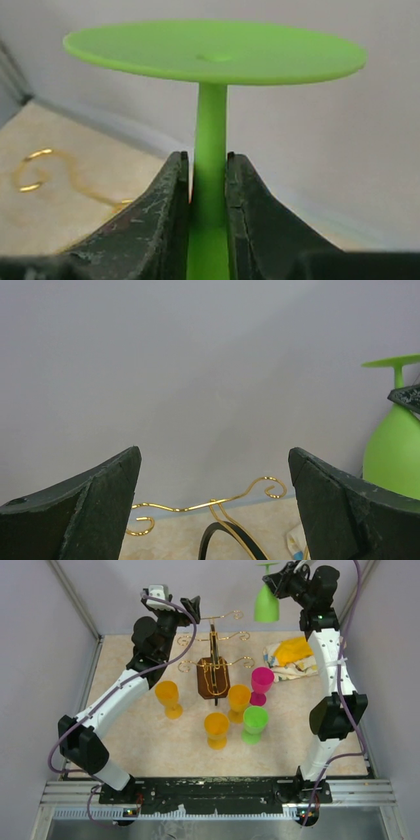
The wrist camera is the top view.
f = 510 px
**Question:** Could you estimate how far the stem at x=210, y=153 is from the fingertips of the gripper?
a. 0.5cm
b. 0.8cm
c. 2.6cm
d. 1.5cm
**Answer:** c

